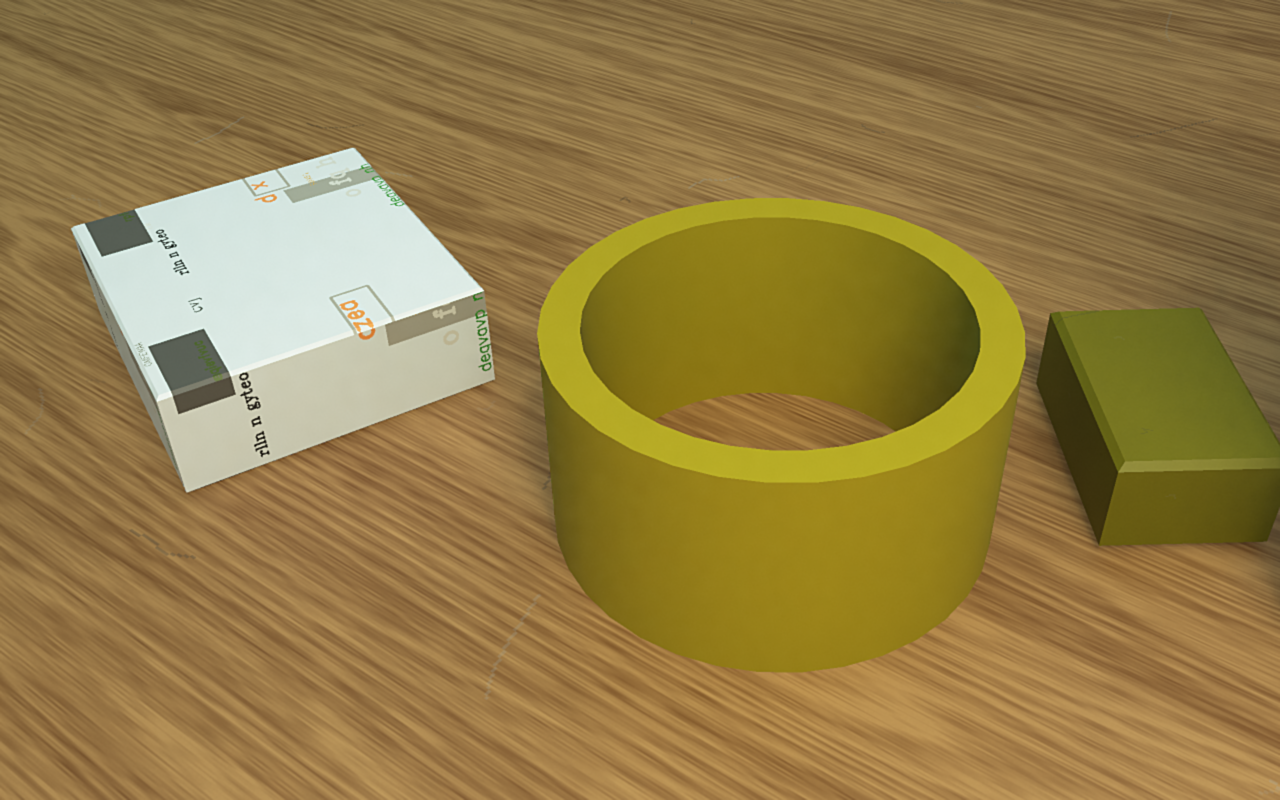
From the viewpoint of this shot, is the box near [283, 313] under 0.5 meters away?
yes
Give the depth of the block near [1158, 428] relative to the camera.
0.266 meters
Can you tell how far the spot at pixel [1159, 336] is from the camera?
0.289 meters
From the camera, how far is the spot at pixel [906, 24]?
0.477 meters
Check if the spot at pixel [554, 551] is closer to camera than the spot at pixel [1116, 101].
yes
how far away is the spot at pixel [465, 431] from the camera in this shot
0.307 meters
